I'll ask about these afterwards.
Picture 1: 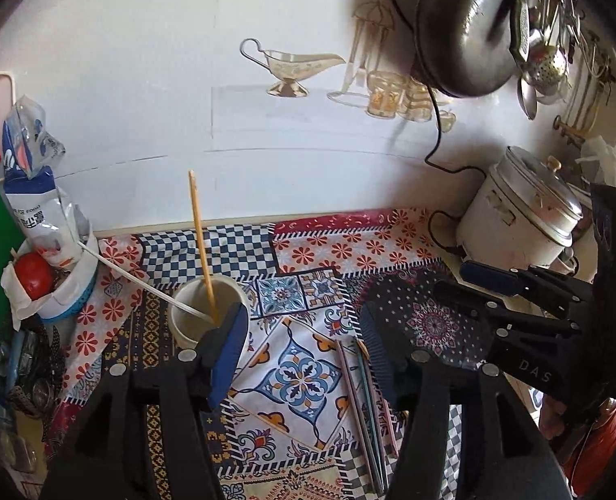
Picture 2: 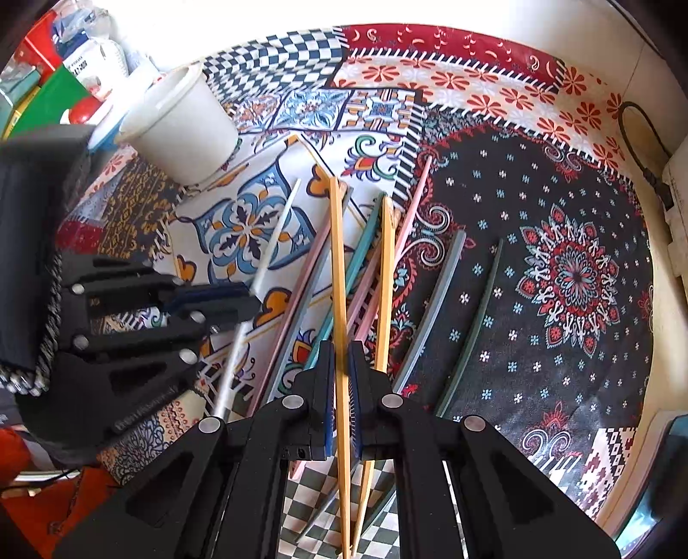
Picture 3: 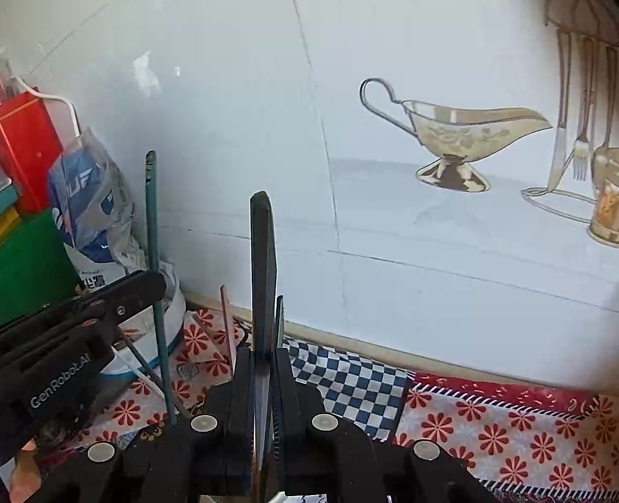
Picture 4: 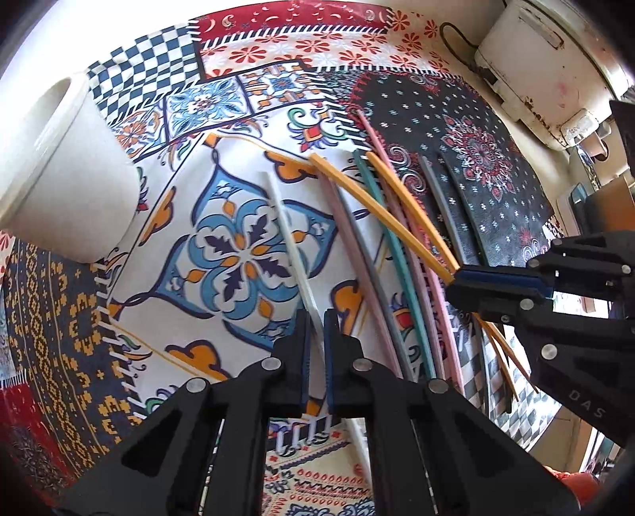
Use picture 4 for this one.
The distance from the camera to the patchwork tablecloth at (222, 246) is 0.132 meters.
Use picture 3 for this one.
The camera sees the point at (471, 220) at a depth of 0.233 meters.
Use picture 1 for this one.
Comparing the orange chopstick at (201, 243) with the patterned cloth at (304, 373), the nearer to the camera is the orange chopstick.
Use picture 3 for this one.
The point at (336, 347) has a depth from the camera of 0.378 meters.
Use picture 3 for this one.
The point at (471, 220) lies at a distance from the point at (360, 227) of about 0.098 meters.
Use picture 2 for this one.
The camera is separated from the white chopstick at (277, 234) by 0.181 meters.
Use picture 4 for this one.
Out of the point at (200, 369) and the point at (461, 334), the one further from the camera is the point at (461, 334).
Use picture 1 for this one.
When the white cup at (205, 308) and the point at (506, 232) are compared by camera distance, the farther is the point at (506, 232).
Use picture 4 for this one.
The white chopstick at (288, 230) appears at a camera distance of 0.140 meters.
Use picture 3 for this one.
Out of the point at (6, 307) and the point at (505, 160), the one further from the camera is the point at (6, 307).
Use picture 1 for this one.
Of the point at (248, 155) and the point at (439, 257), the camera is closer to the point at (248, 155).
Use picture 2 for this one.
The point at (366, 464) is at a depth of 0.122 meters.
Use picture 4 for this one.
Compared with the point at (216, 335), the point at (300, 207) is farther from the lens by 0.027 meters.
